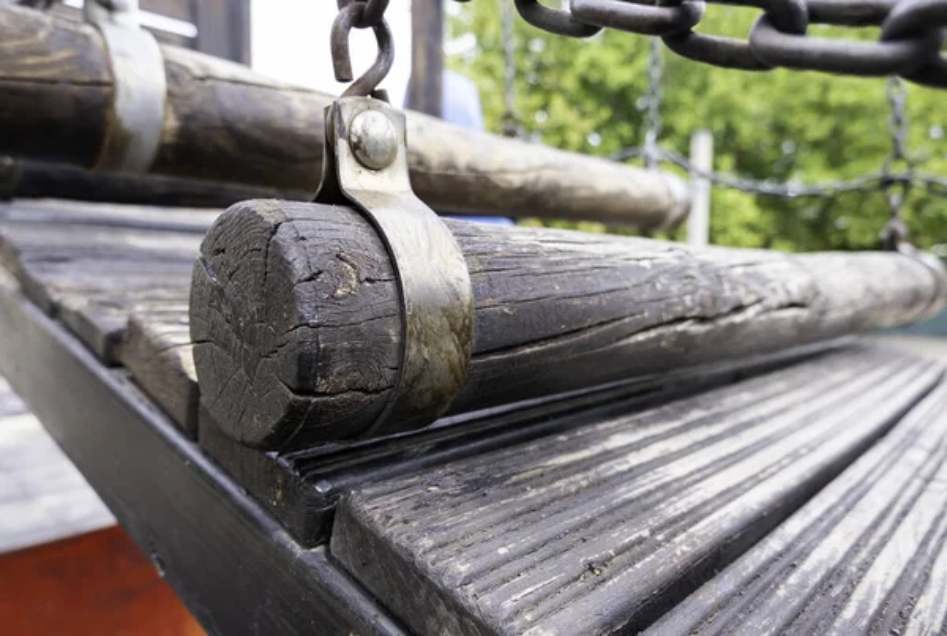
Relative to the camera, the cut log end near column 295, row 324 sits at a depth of 15.0 inches.
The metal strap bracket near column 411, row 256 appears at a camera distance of 16.1 inches.
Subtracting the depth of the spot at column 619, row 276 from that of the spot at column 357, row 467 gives -3.1 inches.
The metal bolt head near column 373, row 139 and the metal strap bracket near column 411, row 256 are 2.2 inches apart.
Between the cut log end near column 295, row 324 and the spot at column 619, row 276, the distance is 7.9 inches.
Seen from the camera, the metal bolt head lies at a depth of 16.8 inches.
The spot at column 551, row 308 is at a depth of 18.5 inches.
